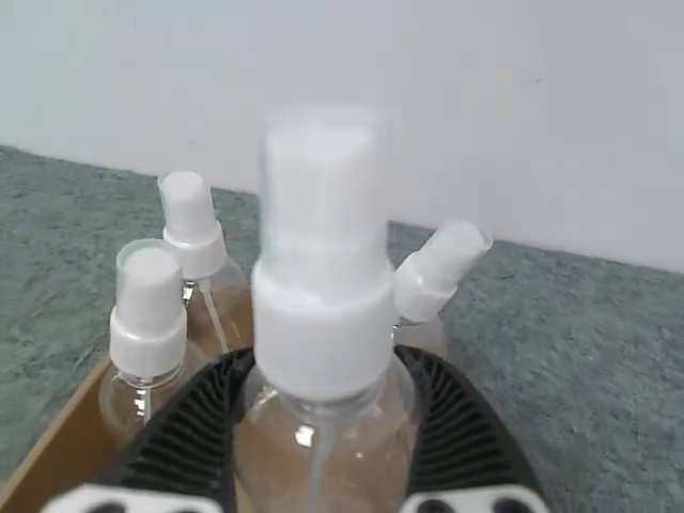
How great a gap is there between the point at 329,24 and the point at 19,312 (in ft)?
0.892

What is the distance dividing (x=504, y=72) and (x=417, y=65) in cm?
5.8

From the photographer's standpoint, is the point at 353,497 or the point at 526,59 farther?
the point at 526,59

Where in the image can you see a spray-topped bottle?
(321,290)

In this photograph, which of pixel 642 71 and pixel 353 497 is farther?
pixel 642 71

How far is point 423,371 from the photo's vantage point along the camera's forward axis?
0.372ft

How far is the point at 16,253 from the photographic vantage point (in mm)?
338

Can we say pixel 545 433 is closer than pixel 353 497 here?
No

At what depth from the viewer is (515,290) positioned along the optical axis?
13.74 inches

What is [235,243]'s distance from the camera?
369 mm

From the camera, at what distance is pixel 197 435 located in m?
0.092

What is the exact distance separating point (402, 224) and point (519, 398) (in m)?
0.178

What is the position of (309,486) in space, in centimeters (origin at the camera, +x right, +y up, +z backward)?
(-0.9, -4.8, -10.2)

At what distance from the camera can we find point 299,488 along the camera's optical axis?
0.102 metres

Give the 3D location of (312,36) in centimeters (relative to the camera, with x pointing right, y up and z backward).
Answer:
(-2.6, 14.7, -32.3)

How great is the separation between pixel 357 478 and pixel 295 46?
0.981 ft

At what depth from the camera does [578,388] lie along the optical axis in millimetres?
297

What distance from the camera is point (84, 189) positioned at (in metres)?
0.392
